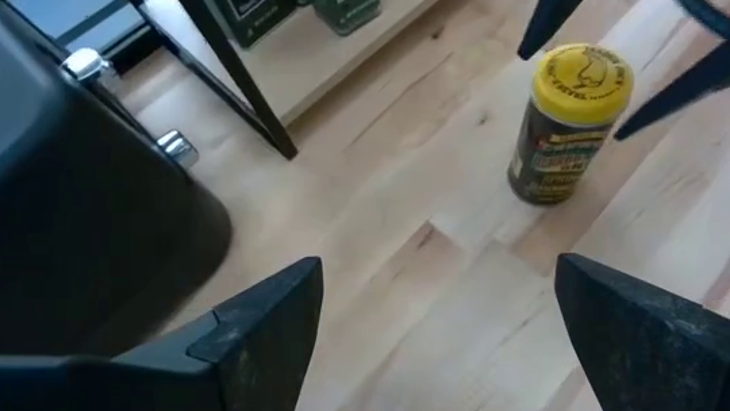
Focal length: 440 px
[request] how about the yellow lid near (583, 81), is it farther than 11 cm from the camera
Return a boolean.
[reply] true
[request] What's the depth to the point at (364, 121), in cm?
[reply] 36.0 cm
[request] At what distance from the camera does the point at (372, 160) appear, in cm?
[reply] 34.3 cm
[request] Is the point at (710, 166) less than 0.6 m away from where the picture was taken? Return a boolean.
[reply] true
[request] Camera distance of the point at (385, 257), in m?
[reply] 0.308 m
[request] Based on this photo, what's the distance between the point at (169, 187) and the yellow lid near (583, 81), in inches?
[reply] 9.2 in
